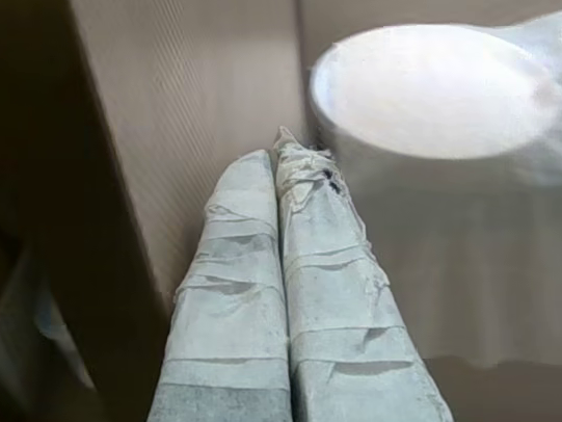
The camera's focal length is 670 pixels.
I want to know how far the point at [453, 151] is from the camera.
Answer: 0.642 meters.
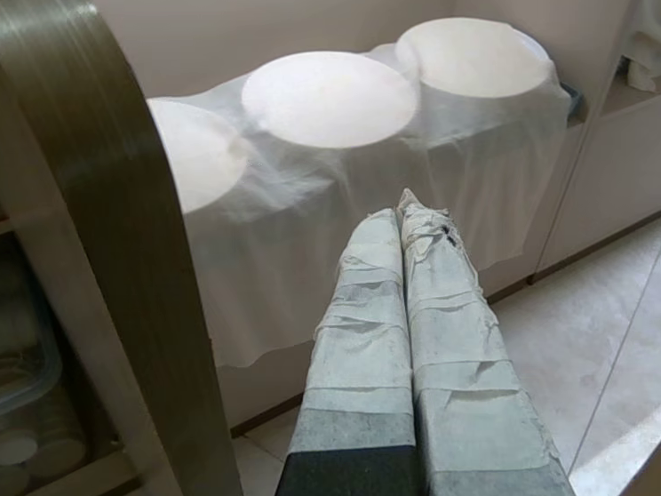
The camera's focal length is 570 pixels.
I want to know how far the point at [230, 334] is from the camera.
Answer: 0.780 meters.
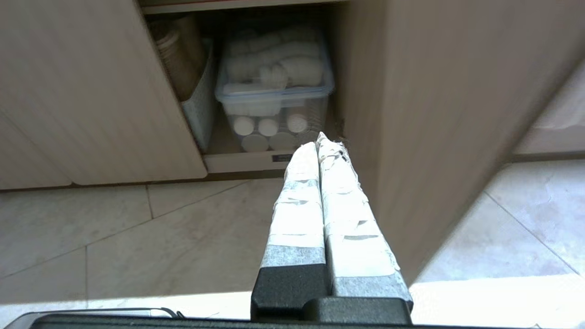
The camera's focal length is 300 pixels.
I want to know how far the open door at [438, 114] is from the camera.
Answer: 0.330 meters.
